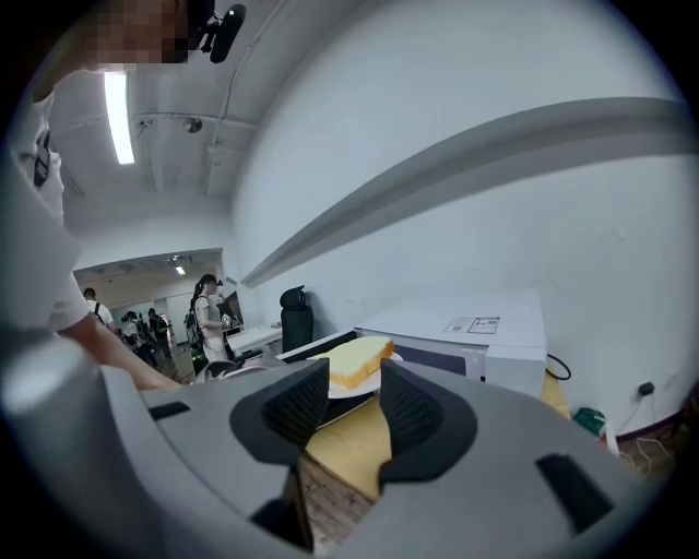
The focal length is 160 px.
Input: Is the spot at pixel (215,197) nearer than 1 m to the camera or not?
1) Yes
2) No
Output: 2) No
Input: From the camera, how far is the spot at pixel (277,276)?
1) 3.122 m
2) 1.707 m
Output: 2) 1.707 m
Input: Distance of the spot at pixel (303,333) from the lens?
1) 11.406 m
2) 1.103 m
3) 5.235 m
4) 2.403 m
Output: 2) 1.103 m
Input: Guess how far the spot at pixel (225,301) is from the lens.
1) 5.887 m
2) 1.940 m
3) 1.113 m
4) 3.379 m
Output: 4) 3.379 m
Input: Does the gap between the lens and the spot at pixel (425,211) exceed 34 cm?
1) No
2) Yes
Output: 2) Yes
